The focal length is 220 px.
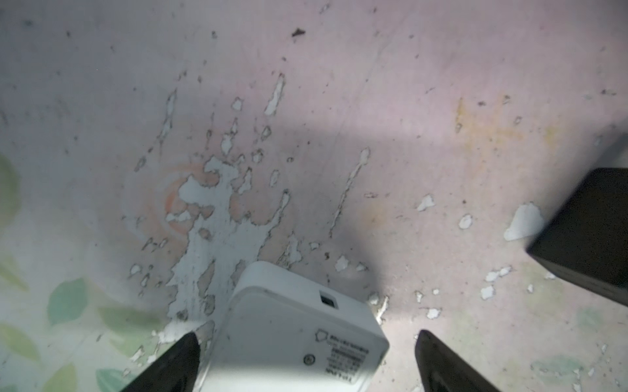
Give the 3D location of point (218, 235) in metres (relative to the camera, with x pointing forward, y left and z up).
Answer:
(0.103, 0.041, -0.009)

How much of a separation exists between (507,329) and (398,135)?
0.394 ft

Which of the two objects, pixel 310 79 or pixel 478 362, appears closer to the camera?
pixel 310 79

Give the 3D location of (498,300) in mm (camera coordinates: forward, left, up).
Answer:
(119, -105, -43)

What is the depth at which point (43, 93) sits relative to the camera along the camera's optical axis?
8.7cm

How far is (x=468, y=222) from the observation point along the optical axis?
0.11 metres

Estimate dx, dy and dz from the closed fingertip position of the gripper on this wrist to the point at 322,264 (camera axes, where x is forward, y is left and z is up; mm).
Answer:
(14, -9, 28)

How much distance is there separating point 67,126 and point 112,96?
2.2 centimetres

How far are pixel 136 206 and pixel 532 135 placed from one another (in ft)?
0.60

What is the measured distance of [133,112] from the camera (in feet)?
0.30

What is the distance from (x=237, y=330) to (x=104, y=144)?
9.1 cm

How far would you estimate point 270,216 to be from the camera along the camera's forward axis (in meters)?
0.10

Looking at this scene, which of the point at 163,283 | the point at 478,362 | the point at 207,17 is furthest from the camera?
the point at 478,362

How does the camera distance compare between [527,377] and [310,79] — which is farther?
[527,377]

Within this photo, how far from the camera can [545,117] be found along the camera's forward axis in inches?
3.97

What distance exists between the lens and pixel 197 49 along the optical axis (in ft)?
0.29

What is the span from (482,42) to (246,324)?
14.6 cm

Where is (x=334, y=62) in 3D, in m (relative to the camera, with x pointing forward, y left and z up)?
(0.091, -0.012, 0.059)

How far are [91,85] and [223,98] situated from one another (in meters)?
0.05

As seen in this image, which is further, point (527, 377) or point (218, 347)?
point (527, 377)

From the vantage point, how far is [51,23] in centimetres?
8.3

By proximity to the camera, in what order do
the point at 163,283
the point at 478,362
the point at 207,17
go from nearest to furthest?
the point at 207,17 → the point at 163,283 → the point at 478,362

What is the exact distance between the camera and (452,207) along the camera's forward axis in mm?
107

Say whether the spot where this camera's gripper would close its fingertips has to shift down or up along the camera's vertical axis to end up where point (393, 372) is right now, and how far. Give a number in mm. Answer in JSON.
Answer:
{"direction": "down", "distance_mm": 33}

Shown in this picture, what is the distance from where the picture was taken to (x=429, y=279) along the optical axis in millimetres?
114

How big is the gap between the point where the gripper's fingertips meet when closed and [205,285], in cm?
5.3

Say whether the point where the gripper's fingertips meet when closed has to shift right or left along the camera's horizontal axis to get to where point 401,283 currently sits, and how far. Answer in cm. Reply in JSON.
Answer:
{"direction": "right", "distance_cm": 5.0}
